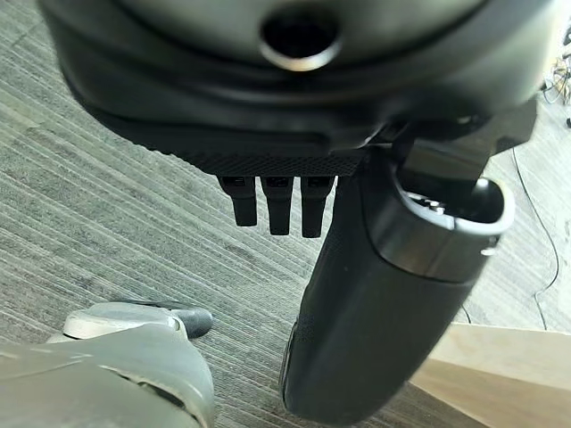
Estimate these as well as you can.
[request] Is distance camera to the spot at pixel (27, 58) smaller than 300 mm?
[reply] no
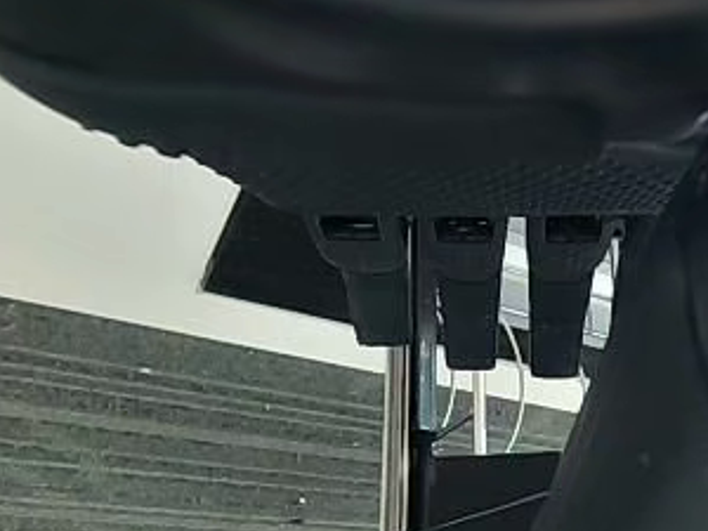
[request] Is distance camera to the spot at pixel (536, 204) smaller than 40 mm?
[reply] no
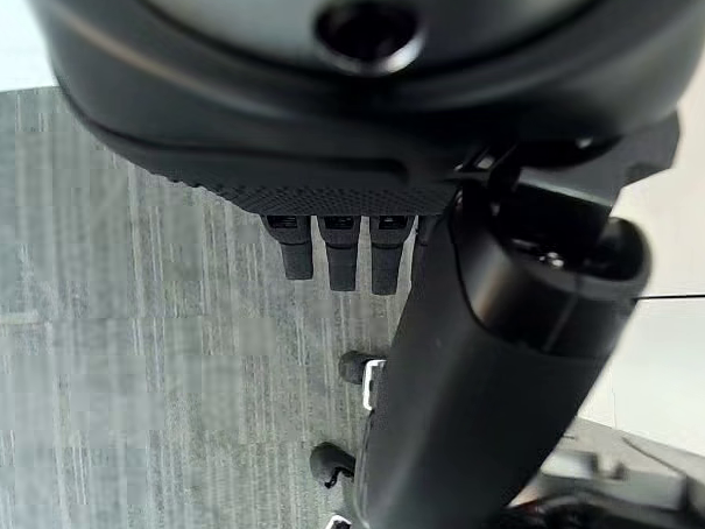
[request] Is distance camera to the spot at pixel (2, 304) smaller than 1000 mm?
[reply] yes
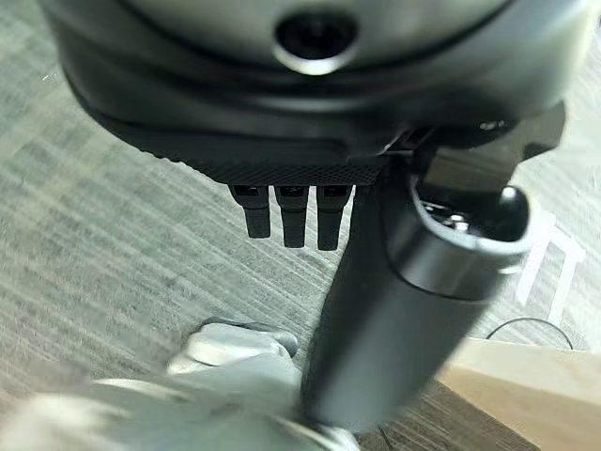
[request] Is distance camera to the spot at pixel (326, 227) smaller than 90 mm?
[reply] no
